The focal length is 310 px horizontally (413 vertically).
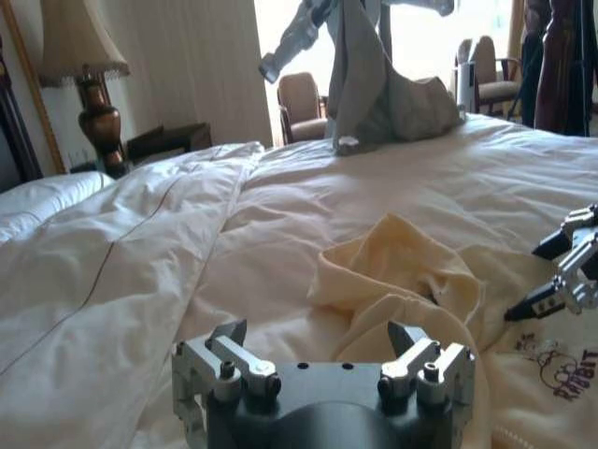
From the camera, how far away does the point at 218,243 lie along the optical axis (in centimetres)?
65.7

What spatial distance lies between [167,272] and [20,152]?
142.4cm

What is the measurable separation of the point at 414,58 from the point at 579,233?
447.4cm

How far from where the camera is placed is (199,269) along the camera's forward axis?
1.892 ft

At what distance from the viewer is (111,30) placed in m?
2.405

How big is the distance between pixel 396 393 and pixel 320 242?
483 mm

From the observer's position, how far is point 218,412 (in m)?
0.122

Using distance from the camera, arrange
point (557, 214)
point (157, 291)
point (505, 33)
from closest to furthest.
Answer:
point (157, 291) → point (557, 214) → point (505, 33)

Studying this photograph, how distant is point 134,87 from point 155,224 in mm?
2478

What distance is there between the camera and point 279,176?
1039 mm

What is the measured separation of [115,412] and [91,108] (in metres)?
1.842

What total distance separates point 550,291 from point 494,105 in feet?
13.952

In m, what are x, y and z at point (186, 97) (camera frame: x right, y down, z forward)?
(-1.186, -0.967, 3.038)

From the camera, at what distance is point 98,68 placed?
1.640 meters

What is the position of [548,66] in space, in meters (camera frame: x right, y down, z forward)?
(0.938, -0.458, 1.163)

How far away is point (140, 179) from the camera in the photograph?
3.147ft

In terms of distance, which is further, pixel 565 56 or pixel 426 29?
pixel 426 29

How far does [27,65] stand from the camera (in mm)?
1542

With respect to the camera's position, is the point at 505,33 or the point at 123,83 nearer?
the point at 123,83

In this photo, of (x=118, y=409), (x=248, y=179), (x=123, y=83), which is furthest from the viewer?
(x=123, y=83)

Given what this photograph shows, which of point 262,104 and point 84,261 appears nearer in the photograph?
point 84,261

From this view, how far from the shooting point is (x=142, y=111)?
2726 millimetres

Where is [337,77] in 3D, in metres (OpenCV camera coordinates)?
(0.137, -0.456, 1.239)
